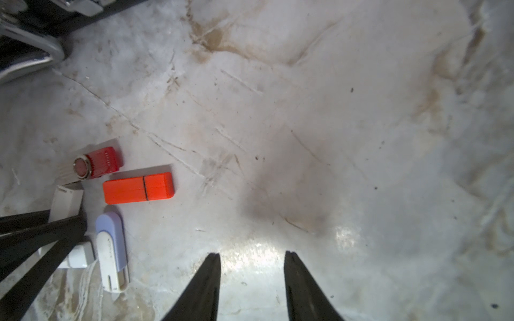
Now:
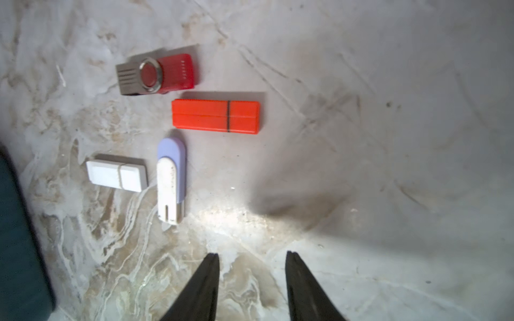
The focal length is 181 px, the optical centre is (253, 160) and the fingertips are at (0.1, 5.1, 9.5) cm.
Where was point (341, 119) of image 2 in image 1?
[229, 173]
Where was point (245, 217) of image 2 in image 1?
[179, 271]
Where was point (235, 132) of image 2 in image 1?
[153, 199]
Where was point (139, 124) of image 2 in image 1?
[83, 205]
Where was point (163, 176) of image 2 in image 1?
[102, 248]
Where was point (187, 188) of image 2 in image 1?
[128, 254]
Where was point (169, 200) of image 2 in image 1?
[110, 270]
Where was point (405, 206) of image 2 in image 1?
[293, 233]
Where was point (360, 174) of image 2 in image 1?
[254, 213]
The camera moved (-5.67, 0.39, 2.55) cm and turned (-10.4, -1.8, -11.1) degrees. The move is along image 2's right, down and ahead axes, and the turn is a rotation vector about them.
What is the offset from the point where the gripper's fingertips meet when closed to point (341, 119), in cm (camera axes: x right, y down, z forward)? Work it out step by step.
In image 1: (229, 173)
Lens distortion: small
Without the rotation = (229, 173) rotated by (10.4, 1.8, 11.1) degrees = (236, 136)
Disparity in x = 236 - 341 = -105 px
Pixels from centre = 236 - 253 = -17 px
Depth = (focal length * move right - pixels from centre * move ahead) / disparity = (181 * (-5.67) - (-17) * 2.55) / (-105) = (-1026.27 - (-43.35)) / (-105) = -982.92 / (-105) = 9.4 cm
Right of the camera = (x - centre x) * depth / focal length = (341 - 253) * 9.4 / 181 = 4.6 cm
Down from the camera = (y - centre y) * depth / focal length = (119 - 160) * 9.4 / 181 = -2.1 cm
From the fingertips = (right, down, depth) - fingertips = (4.6, -2.1, 9.4) - (0.1, 5.1, 9.5) = (4.5, -7.2, -0.1) cm
Between the fingers? no
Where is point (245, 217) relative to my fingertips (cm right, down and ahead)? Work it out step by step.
In image 1: (179, 271)
Lens distortion: small
Without the rotation = (179, 271) rotated by (10.4, 1.8, 11.1) degrees = (176, 215)
Disparity in x = 176 - 245 = -69 px
Pixels from centre = 176 - 253 = -77 px
Depth = (focal length * move right - pixels from centre * move ahead) / disparity = (181 * (-5.67) - (-77) * 2.55) / (-69) = (-1026.27 - (-196.35)) / (-69) = -829.92 / (-69) = 12.0 cm
Right of the camera: about -0.5 cm
Down from the camera: about 3.6 cm
From the fingertips = (right, down, depth) - fingertips = (-0.5, 3.6, 12.0) - (0.1, 5.1, 9.5) = (-0.6, -1.5, 2.5) cm
Between the fingers? no
